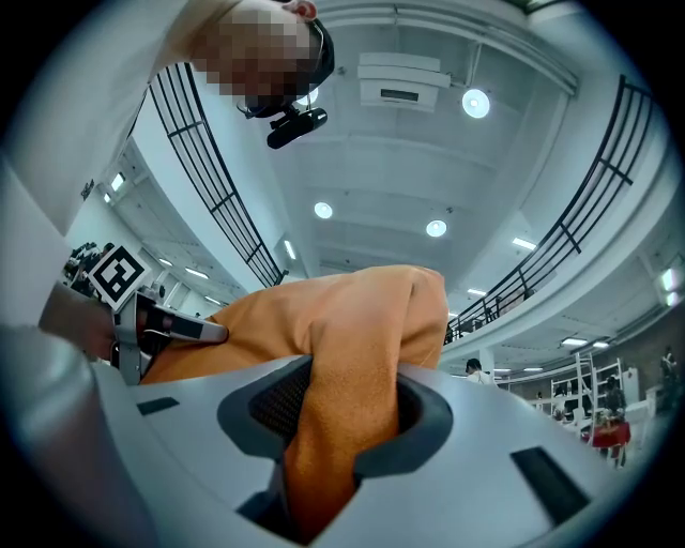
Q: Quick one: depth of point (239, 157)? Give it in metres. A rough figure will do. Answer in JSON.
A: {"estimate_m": 2.85}
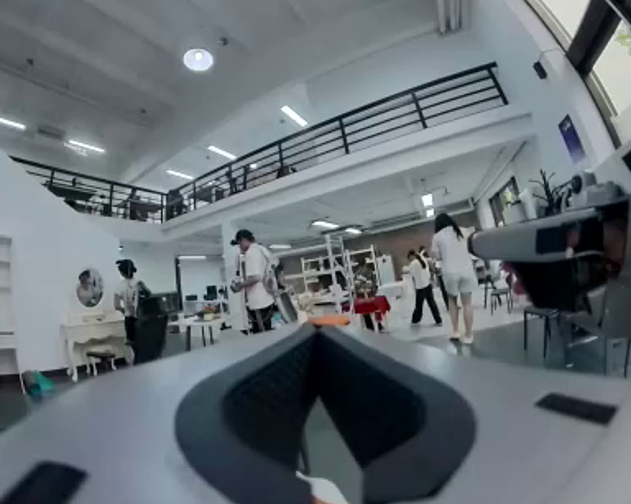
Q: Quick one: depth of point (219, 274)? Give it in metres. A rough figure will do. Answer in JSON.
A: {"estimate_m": 8.31}
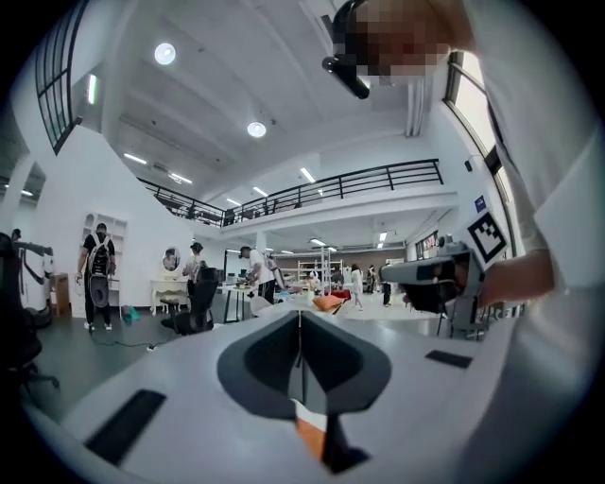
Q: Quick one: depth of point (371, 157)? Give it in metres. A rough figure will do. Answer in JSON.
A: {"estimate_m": 3.53}
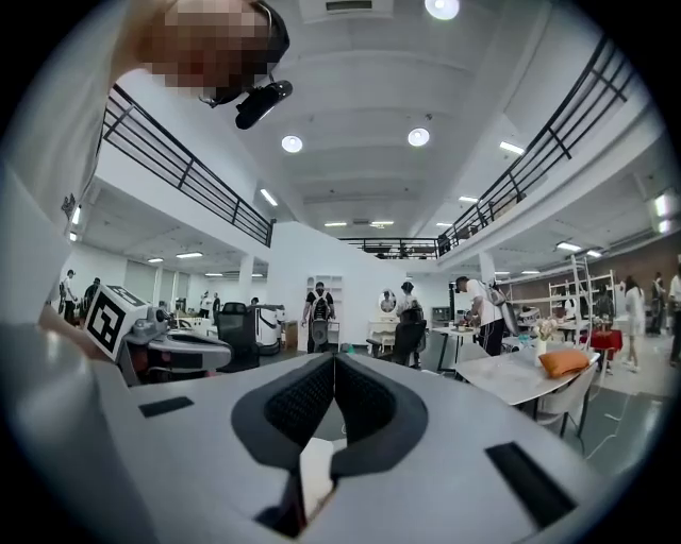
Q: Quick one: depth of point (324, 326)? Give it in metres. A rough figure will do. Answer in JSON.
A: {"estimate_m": 2.97}
